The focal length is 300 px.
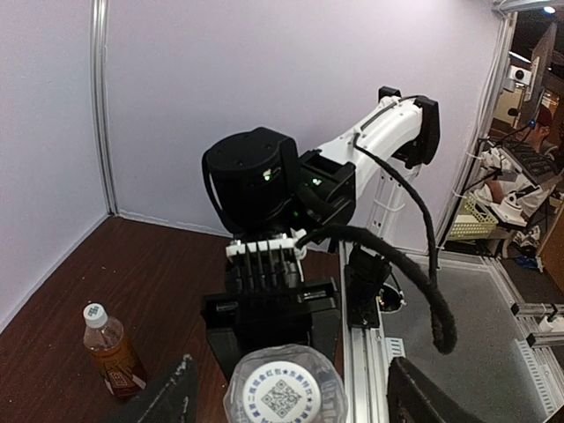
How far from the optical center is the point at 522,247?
2.343 meters

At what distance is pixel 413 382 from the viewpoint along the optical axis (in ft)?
0.249

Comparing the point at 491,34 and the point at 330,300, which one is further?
the point at 491,34

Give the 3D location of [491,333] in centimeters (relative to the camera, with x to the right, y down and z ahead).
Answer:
(48.9, 27.5, 57.0)

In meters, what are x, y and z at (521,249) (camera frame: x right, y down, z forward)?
(2.301, 0.294, 2.322)

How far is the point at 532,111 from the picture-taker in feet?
1.585

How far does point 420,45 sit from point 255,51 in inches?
15.12

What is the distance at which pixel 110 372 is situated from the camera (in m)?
0.334

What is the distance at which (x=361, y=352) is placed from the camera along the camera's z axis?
52.6 cm

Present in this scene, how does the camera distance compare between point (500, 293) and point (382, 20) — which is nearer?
point (382, 20)

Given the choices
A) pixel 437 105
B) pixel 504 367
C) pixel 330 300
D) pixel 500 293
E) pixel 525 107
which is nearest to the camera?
pixel 330 300

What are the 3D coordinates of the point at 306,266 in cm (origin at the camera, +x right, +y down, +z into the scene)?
(4.1, 11.6, 73.5)

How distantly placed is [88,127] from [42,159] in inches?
7.61

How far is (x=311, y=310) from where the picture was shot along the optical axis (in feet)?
0.619

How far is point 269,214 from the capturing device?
23.5 centimetres

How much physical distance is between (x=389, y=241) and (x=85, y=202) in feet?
2.653

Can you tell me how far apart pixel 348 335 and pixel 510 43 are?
78.2cm

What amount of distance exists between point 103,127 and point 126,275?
0.441m

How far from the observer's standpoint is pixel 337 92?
0.637 metres

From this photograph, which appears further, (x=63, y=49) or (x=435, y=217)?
(x=435, y=217)

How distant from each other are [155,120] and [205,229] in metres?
0.346

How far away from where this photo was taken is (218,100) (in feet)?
2.220

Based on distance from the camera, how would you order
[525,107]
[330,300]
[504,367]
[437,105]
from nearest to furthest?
[330,300]
[437,105]
[504,367]
[525,107]
